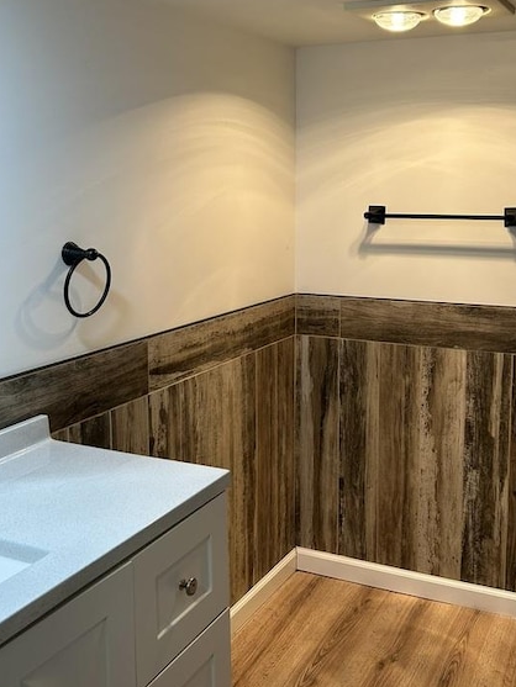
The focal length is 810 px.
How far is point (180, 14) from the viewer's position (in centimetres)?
246

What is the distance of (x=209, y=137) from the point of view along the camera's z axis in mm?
2664

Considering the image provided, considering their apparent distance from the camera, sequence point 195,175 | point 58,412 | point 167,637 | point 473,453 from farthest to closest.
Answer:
point 473,453 > point 195,175 > point 58,412 > point 167,637

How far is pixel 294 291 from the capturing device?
3320 millimetres

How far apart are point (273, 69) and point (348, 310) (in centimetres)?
98

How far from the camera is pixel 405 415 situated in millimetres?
3174

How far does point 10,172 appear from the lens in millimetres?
1931

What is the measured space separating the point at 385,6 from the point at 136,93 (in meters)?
0.78

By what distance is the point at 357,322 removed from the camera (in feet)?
10.5

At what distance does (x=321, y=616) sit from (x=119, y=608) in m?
1.78

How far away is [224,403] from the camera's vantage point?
2869 millimetres

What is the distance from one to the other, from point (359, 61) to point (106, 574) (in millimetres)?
2243

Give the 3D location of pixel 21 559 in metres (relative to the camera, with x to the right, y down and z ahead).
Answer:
(-0.44, 0.40, 1.55)

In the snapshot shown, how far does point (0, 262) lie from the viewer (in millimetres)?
1930

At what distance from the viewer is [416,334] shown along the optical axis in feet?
10.2

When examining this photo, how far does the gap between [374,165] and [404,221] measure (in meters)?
0.24

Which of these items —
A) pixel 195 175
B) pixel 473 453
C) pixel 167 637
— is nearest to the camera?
pixel 167 637

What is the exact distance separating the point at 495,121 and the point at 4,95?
1760 mm

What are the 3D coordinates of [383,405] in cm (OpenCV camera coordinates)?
(50, 24, 321)

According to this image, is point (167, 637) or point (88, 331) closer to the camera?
point (167, 637)

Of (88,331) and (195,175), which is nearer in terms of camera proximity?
(88,331)

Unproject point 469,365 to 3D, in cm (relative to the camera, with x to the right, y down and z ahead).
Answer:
(79, 8, 302)

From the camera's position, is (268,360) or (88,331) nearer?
(88,331)
